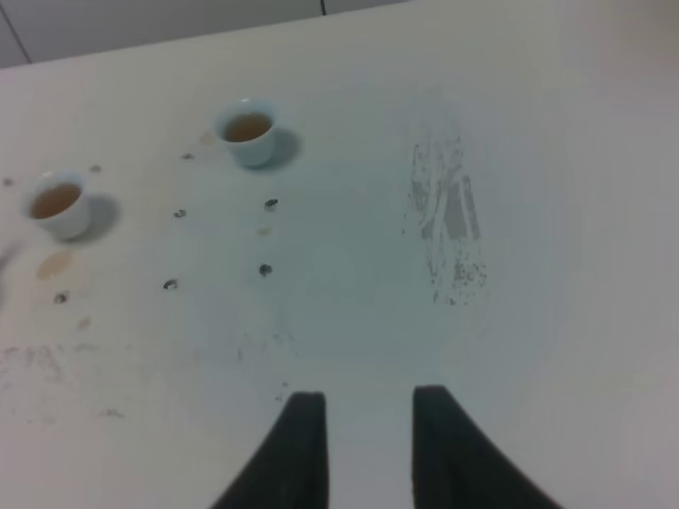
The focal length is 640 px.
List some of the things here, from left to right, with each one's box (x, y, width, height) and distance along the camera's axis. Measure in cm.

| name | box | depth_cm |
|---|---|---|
| small white cup | [22, 173, 69, 67] | 51.2 |
| small white cup | [214, 99, 62, 69] | 53.2 |

